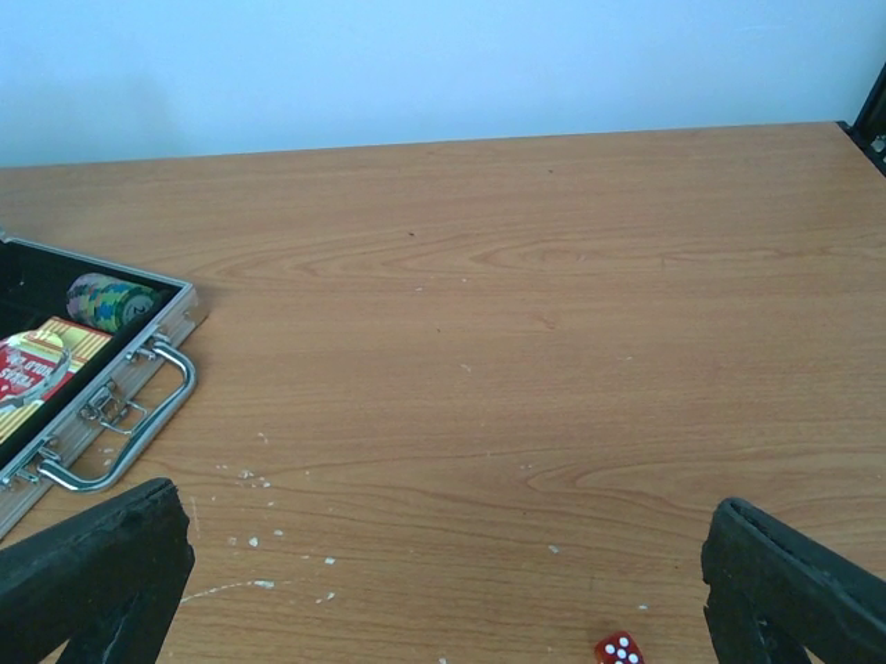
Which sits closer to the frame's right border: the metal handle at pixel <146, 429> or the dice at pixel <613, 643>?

the dice

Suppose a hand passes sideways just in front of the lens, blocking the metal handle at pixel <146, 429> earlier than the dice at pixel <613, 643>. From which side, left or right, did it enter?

left

